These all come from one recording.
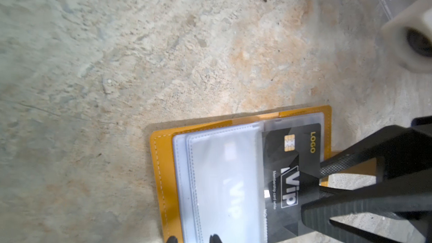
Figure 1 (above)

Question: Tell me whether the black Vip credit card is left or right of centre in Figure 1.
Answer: Right

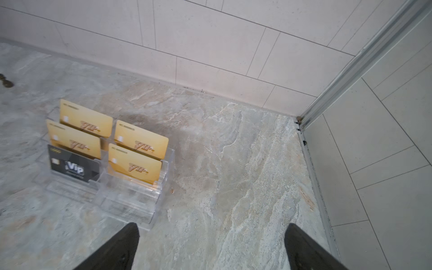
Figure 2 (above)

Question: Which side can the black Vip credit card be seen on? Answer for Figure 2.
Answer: Left

